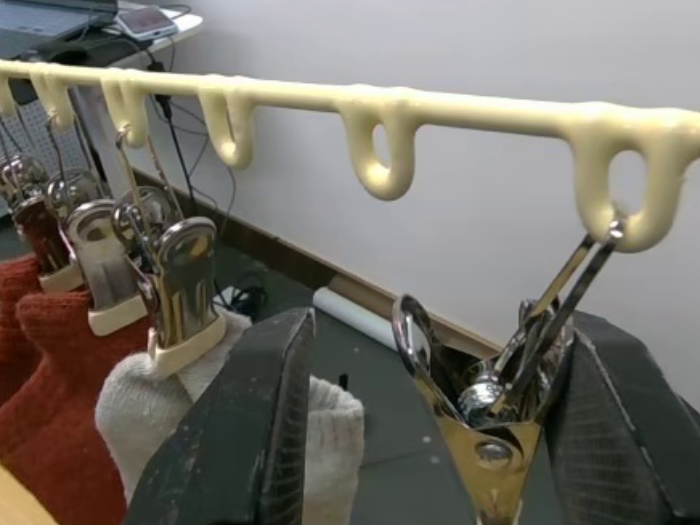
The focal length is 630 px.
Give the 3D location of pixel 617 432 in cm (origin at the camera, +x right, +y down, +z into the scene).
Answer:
(3.0, 1.9, 7.0)

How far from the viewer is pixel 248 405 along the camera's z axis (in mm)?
72

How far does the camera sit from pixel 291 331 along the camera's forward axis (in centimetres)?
8.7

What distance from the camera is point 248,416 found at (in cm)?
7.1

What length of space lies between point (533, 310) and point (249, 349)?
0.133ft

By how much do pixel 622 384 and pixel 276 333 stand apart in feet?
0.146

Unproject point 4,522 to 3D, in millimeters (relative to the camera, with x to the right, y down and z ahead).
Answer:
(-189, 142, 346)

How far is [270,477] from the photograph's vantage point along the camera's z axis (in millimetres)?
65

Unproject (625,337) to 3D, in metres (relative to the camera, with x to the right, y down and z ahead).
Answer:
(0.036, 0.010, 0.081)

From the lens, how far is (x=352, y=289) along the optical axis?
52.75 inches

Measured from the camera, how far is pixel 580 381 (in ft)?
0.265

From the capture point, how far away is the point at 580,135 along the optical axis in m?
0.083

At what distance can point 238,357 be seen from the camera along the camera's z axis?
0.267ft

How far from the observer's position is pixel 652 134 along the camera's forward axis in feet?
0.256

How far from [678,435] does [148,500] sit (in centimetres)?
5.6
